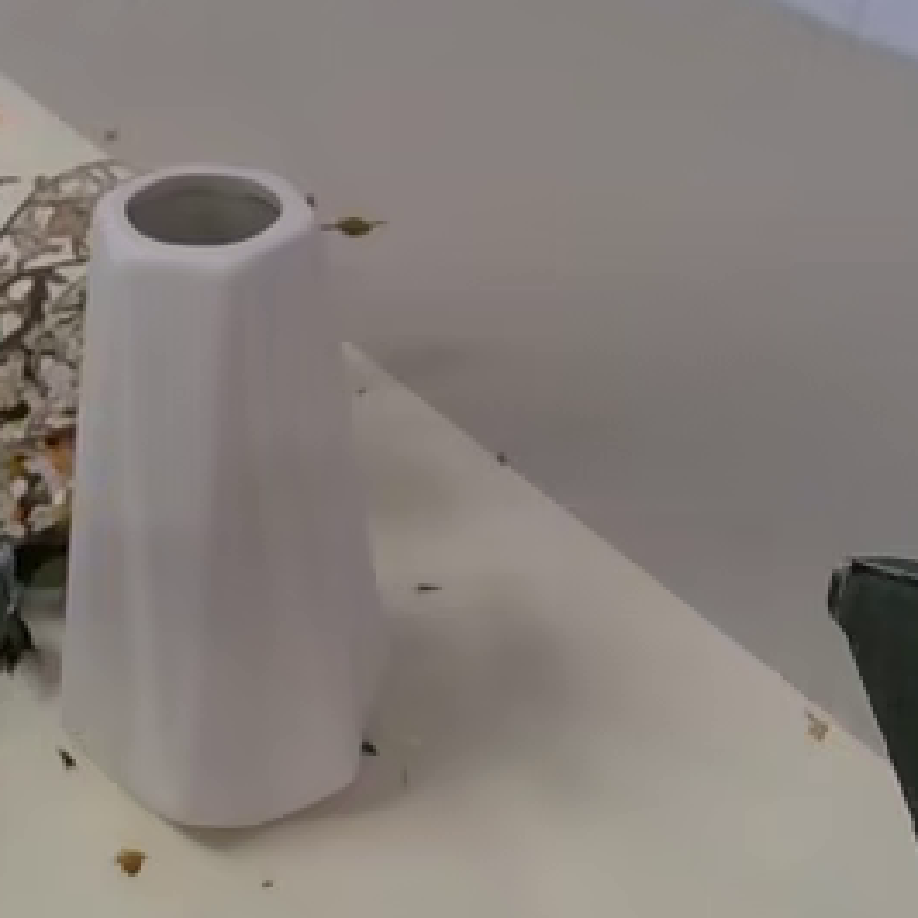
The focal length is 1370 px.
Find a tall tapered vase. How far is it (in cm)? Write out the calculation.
Pixel: (222, 609)
Endpoints: (216, 827), (247, 175)
Size in the image = √((247 - 216)² + (827 - 175)²) = 653 px
True size ≈ 14.4 cm
Distance from the camera = focal length × true size / size in the image = 1370 × 14.4 / 653 = 30.2 cm
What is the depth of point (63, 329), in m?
0.360
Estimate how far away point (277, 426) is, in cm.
26.2
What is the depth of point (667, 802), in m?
0.331
